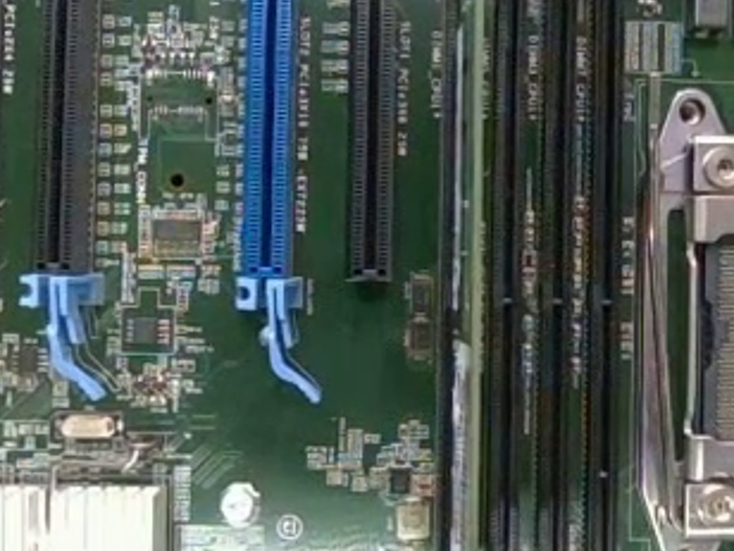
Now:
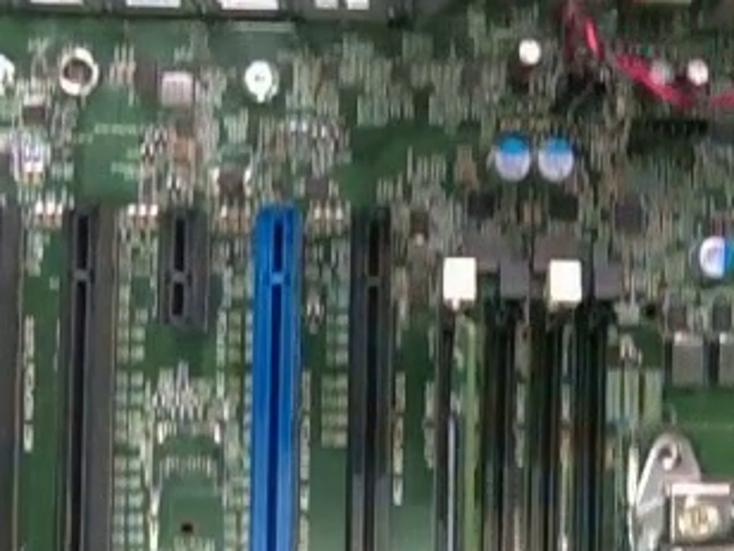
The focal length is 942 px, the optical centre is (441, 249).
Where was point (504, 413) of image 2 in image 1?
[515, 55]
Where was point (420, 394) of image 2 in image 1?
[426, 44]
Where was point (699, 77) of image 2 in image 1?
out of view
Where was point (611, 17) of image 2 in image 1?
out of view
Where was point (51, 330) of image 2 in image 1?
out of view
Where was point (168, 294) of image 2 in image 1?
out of view
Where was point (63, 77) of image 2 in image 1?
out of view
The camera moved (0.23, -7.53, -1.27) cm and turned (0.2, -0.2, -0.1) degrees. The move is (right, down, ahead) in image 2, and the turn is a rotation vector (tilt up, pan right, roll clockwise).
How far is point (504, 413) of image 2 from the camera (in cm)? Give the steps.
Same point in image 1: (515, 55)
Lens distortion: small
With the camera's turn undone = (515, 55) rotated by (-0.2, 0.2, 0.1) degrees = (519, 59)
Parallax in y = 59 - 413 = -354 px
Pixels from centre = 59 - 249 = -190 px
Depth = (focal length * move down - pixels from centre * move ahead) / parallax = (942 * (-7.53) - (-190) * (-1.27)) / (-354) = (-7093.26 - 241.3) / (-354) = -7334.56 / (-354) = 20.7 cm
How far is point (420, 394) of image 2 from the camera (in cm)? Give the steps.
Same point in image 1: (426, 44)
Lens distortion: small
With the camera's turn undone = (426, 44) rotated by (-0.2, 0.2, 0.1) degrees = (430, 47)
Parallax in y = 47 - 394 = -347 px
Pixels from centre = 47 - 249 = -202 px
Depth = (focal length * move down - pixels from centre * move ahead) / parallax = (942 * (-7.53) - (-202) * (-1.27)) / (-347) = (-7093.26 - 256.54) / (-347) = -7349.8 / (-347) = 21.2 cm
